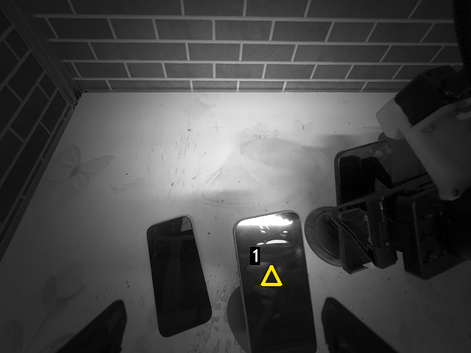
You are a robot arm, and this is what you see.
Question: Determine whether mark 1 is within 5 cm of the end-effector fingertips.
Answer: no

